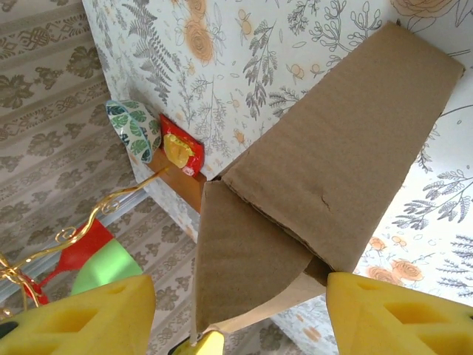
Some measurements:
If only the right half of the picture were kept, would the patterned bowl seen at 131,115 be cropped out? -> yes
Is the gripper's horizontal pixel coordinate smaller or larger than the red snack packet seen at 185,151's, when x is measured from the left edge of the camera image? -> larger
